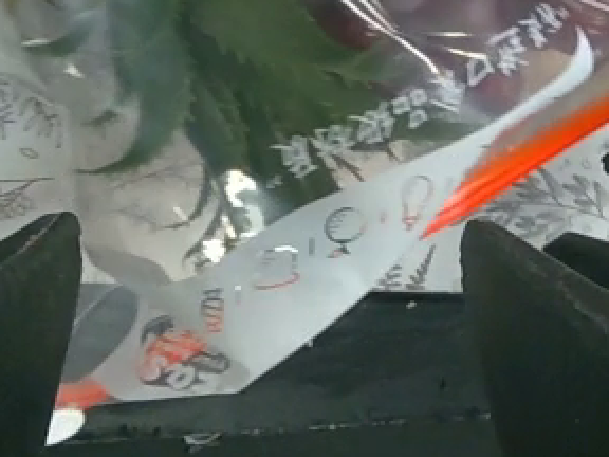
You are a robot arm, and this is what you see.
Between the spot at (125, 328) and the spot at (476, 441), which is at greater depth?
the spot at (476, 441)
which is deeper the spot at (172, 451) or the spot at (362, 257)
the spot at (172, 451)
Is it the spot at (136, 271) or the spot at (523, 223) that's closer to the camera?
the spot at (136, 271)
